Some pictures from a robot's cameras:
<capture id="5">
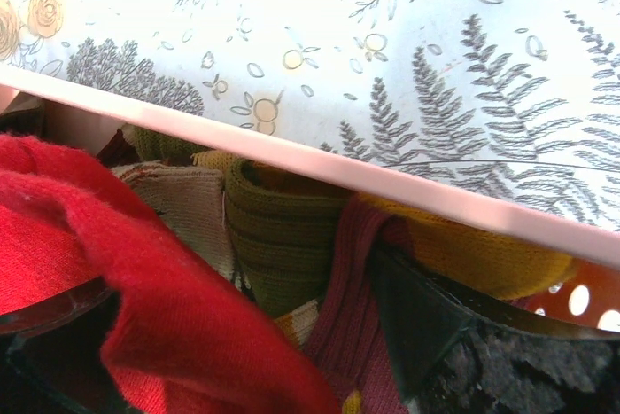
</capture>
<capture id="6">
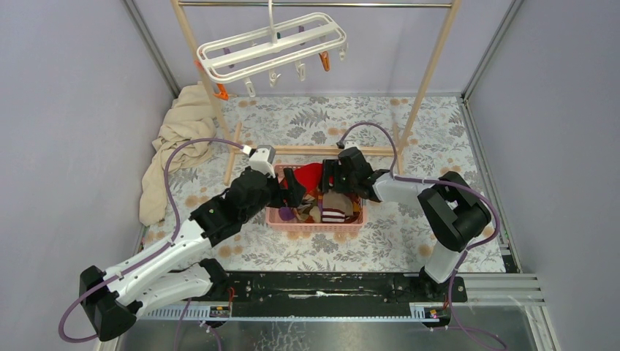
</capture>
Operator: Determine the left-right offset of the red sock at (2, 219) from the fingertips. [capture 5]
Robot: Left by 8.9 centimeters
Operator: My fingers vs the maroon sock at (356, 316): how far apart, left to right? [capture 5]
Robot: Right by 3.1 centimeters
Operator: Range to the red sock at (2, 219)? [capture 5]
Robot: Approximately 12.5 centimeters
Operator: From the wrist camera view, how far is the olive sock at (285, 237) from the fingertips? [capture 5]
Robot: Approximately 1.2 centimeters
